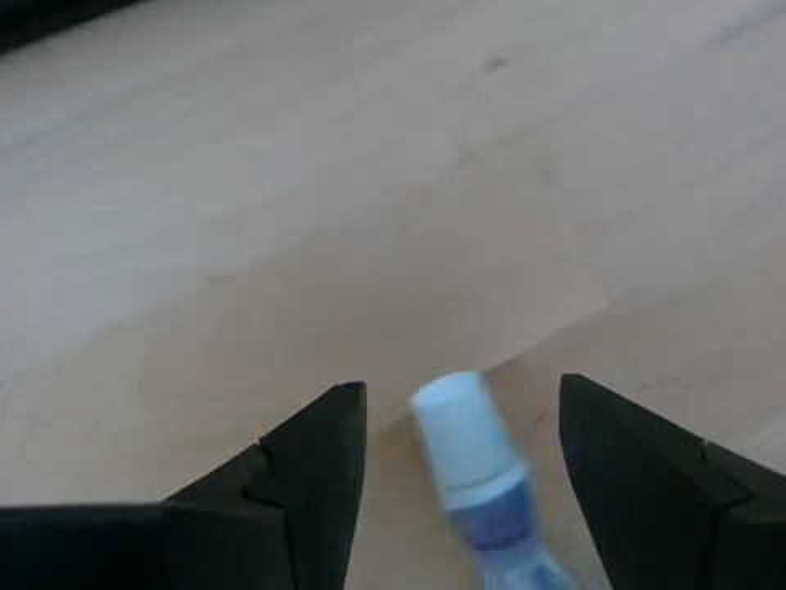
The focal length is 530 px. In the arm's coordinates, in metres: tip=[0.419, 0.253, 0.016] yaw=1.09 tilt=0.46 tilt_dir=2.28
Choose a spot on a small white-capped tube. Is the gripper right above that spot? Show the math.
Small white-capped tube: at (464, 451)
Spot straight below the gripper: (449, 389)
Error right in the picture ≈ 0.002 m
Error up in the picture ≈ -0.012 m
Picture right, in the arm's axes = (cos(yaw), sin(yaw)) = (cos(1.09), sin(1.09)) = (0.462, 0.887)
Picture up, in the arm's axes = (-sin(yaw), cos(yaw)) = (-0.887, 0.462)
Move = error right × picture right + error up × picture up = 0.002 × (0.462, 0.887) + (-0.012) × (-0.887, 0.462) = (0.012, -0.004) m
Target = tip + move = (0.419, 0.253) + (0.012, -0.004) = (0.431, 0.249) m
Length of the move = √(0.012² + (-0.004)²) = 0.013 m
Lined up (within 0.02 m)? 0.013 < 0.02, so yes
